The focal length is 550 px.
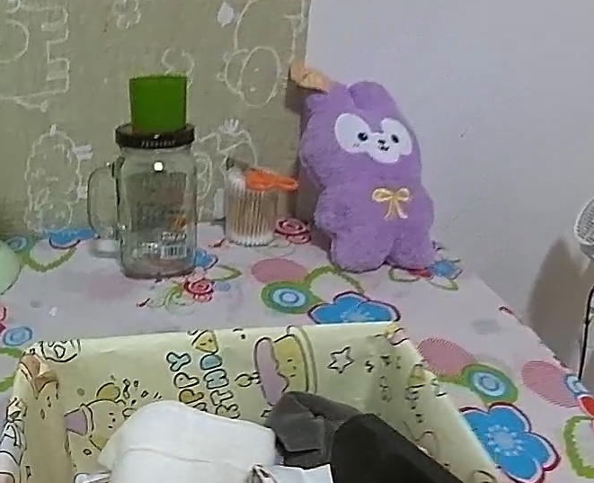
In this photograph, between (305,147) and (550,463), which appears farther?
(305,147)

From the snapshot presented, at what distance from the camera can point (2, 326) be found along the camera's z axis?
41.7cm

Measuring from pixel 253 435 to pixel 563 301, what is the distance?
0.858 metres

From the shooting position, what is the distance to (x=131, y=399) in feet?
0.849

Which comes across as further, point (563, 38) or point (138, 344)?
point (563, 38)

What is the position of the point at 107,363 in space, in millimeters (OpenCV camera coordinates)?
(-90, 58, 249)

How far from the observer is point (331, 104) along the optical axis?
602 mm

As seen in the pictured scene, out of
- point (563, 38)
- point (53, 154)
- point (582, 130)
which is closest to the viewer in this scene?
point (53, 154)

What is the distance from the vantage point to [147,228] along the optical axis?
48.8 centimetres

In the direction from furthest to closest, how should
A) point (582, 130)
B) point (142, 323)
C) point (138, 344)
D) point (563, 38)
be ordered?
point (582, 130) → point (563, 38) → point (142, 323) → point (138, 344)

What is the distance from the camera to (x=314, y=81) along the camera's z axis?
61.2cm

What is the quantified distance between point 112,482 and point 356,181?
424 mm

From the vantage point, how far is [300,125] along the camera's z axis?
2.143ft

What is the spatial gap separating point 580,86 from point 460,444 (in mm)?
735

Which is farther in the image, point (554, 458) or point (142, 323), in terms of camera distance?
point (142, 323)

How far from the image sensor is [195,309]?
47.2 cm

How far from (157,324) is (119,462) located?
0.247 m

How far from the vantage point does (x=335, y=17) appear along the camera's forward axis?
615mm

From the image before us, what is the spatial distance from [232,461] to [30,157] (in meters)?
0.481

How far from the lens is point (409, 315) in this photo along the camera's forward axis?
500 mm

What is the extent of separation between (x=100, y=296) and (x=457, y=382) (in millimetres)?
319

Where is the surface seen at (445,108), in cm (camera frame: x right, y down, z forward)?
(19.9, -17.9, 70.4)

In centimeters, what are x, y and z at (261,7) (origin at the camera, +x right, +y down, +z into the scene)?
(-2.9, -26.4, 58.5)
